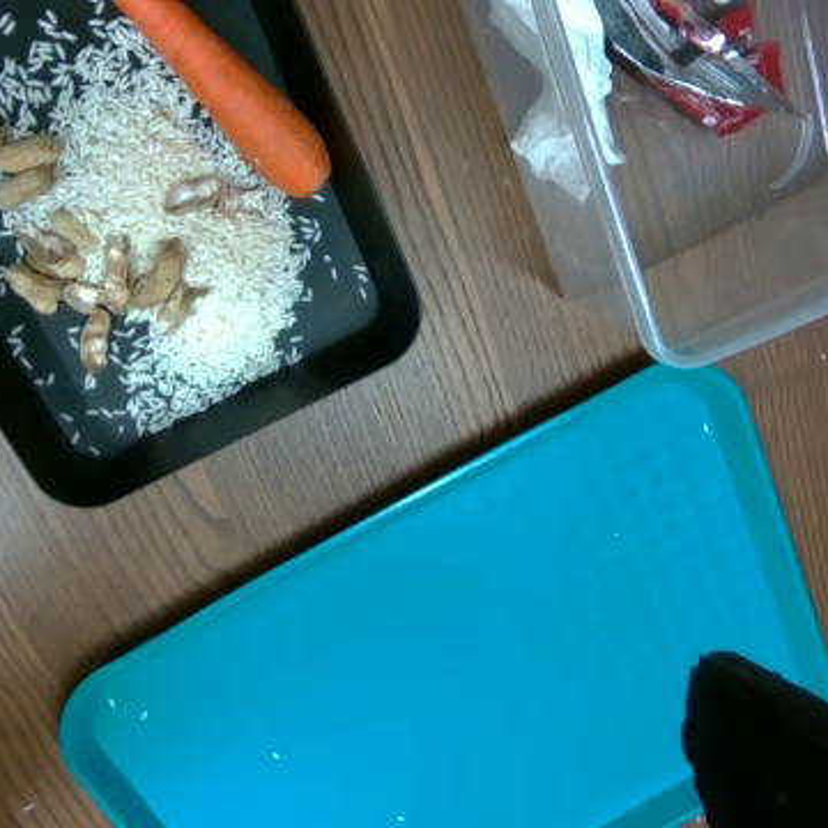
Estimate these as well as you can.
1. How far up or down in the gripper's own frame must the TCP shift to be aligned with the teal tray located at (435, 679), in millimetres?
Down: 255 millimetres
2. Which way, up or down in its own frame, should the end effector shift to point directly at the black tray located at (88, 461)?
Down
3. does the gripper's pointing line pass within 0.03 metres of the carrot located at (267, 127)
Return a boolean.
False
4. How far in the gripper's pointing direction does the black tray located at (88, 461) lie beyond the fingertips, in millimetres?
242 millimetres
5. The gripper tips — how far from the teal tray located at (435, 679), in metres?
0.362 metres
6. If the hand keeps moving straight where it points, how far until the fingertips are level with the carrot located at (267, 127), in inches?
10.2 inches
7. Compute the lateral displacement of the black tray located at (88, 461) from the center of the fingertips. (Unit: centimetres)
Left: 11.8 centimetres
